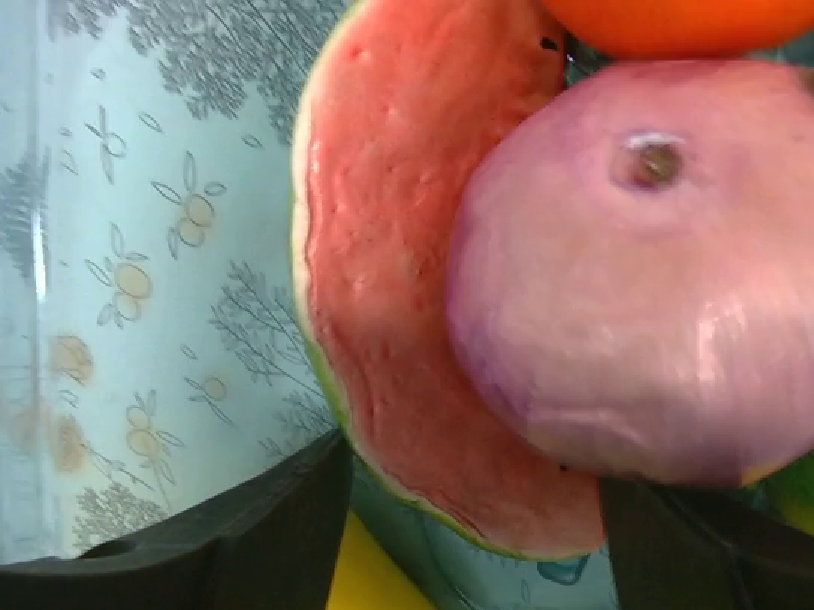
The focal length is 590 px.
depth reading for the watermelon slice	11 centimeters
